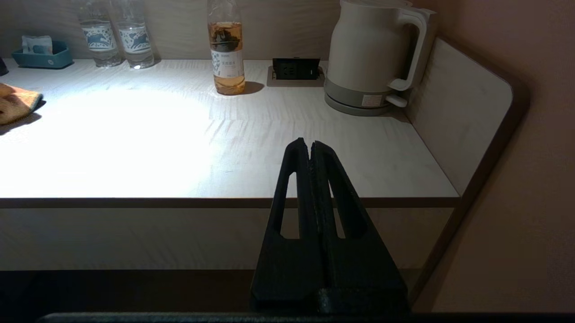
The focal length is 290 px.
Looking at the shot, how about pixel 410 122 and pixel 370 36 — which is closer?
pixel 370 36

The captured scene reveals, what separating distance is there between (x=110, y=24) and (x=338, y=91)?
58.5 centimetres

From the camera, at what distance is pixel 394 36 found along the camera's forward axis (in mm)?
470

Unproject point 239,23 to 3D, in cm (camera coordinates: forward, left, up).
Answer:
(55.2, 9.4, 26.4)

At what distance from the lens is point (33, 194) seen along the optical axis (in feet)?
1.22

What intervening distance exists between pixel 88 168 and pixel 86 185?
0.129ft

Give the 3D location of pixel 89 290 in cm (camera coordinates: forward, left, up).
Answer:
(90.0, 62.2, -40.3)

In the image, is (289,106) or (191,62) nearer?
(289,106)

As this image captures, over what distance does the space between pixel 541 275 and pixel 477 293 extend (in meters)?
0.12

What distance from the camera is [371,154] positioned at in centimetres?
46.0

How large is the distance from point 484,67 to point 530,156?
0.375 ft

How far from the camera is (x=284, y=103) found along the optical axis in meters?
0.59

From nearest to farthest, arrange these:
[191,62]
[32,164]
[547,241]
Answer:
[547,241] → [32,164] → [191,62]

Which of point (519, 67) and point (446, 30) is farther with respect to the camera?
point (446, 30)

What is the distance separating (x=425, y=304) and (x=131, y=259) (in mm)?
515

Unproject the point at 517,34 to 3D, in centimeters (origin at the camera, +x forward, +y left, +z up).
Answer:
(32.0, -25.4, 14.1)

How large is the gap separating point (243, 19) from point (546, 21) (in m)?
0.61

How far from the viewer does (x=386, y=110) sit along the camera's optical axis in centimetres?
55.5

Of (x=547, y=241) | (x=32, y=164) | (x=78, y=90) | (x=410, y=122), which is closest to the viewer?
(x=547, y=241)

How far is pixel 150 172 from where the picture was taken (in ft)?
1.36

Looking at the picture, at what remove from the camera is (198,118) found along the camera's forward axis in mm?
536

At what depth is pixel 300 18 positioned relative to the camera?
2.385ft

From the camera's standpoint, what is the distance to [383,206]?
0.40 m
